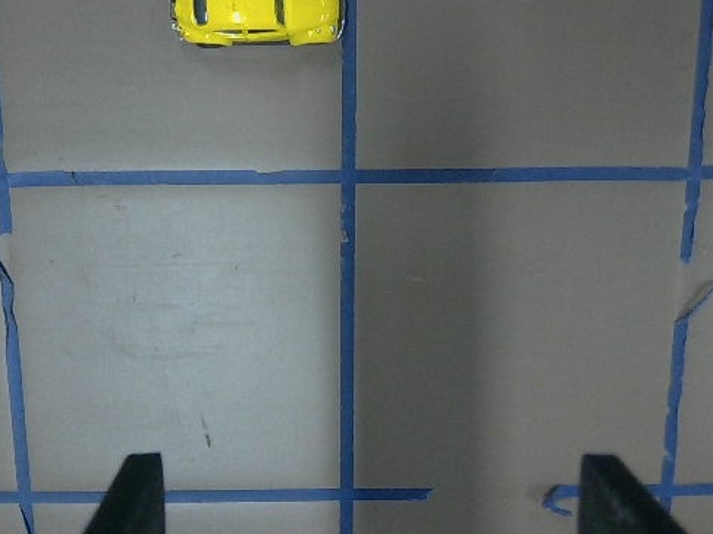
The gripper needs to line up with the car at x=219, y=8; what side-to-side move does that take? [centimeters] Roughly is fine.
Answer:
7 centimeters to the left
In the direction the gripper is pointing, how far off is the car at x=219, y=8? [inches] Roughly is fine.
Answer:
Approximately 11 inches
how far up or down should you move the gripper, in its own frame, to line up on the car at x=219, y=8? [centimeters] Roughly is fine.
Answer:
17 centimeters up
